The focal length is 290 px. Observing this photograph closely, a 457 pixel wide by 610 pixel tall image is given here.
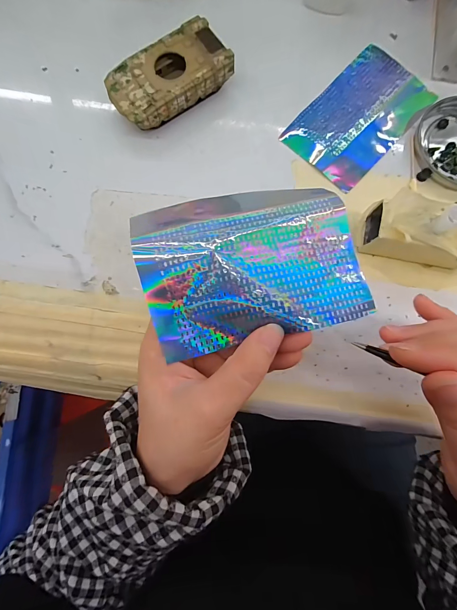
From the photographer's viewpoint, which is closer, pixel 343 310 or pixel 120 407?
pixel 343 310

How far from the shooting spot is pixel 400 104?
24.8 cm

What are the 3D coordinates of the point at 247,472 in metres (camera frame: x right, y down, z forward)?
(0.012, 0.110, 0.191)

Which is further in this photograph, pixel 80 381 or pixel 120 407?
pixel 80 381

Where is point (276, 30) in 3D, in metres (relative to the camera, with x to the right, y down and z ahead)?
(0.044, -0.255, 0.269)

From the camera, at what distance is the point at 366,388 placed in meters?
0.209

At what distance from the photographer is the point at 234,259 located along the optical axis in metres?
0.156

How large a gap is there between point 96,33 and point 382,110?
0.582 meters

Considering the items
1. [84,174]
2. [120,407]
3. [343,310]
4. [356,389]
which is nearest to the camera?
[343,310]

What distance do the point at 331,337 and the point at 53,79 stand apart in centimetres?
67.3

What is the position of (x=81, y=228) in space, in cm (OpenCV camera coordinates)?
(-11.6, -6.0, 23.0)

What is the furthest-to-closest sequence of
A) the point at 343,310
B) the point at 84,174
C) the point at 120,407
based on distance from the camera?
1. the point at 84,174
2. the point at 120,407
3. the point at 343,310

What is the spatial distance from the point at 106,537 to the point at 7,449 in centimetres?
26.7

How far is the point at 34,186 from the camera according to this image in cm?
23.6

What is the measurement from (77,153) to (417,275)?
292 mm

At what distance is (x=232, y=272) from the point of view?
0.155 m

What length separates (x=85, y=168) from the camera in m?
0.239

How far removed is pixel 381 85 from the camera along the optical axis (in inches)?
9.77

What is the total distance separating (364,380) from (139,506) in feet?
0.541

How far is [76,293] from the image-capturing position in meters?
0.223

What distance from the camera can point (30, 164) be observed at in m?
0.237

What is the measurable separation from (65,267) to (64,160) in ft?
0.301

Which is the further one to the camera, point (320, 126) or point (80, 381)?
point (320, 126)
